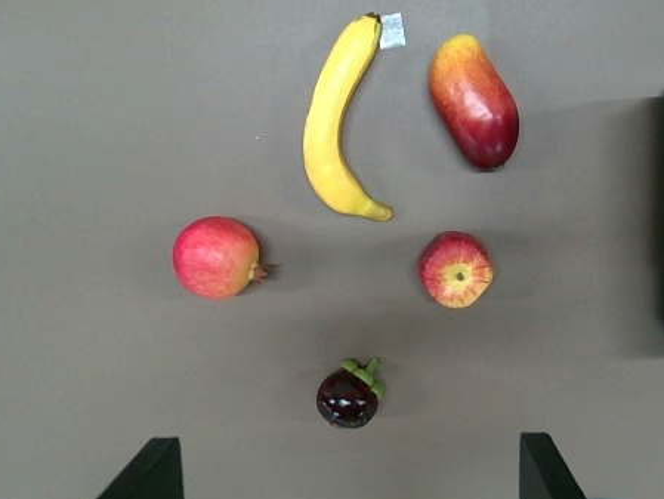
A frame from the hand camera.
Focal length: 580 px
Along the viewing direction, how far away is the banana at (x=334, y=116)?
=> About 51.5 centimeters.
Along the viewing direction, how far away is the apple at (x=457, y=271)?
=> About 50.7 centimeters.
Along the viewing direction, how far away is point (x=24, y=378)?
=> About 65.5 centimeters.
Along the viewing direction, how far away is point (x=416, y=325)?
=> About 58.9 centimeters.
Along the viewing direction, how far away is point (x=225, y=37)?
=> About 54.5 centimeters.
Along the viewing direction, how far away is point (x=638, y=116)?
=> About 51.4 centimeters.
